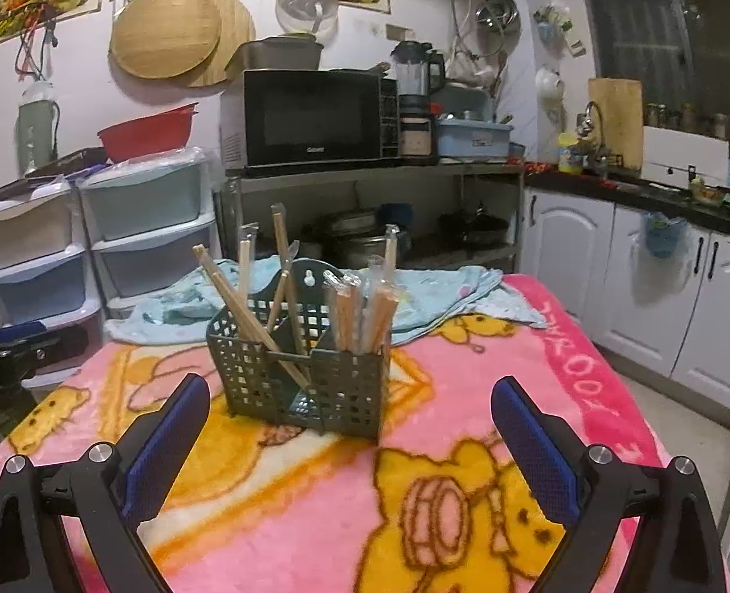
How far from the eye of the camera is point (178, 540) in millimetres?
208

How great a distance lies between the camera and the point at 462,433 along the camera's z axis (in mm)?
332

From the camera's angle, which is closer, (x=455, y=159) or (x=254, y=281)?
(x=254, y=281)

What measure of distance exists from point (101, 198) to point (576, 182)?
61.42 inches

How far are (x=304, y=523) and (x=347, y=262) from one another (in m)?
0.91

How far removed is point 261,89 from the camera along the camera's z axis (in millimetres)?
723

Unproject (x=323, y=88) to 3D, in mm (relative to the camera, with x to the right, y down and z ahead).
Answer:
(-105, -545, 797)

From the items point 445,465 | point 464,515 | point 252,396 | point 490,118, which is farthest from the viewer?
point 490,118

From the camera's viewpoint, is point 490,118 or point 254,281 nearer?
point 254,281

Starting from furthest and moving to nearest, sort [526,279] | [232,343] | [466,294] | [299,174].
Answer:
[299,174]
[526,279]
[466,294]
[232,343]

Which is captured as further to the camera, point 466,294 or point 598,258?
point 598,258

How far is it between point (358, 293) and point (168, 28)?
1.17 metres

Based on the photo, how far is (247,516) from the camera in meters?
0.24

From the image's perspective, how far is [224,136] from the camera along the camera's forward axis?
938mm

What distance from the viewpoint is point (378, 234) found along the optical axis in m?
1.06

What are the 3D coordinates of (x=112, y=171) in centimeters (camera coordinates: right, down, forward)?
(-58.2, -28.4, 61.7)

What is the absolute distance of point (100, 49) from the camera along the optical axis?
666 mm

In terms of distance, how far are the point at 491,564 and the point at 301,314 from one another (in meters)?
0.30

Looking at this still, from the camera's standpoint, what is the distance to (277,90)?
0.74 m

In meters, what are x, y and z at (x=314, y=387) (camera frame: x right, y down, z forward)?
(-0.046, 0.085, 0.319)

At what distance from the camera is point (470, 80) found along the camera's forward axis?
49.16 inches

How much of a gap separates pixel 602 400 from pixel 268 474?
1.252 feet

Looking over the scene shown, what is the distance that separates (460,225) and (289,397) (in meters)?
1.23
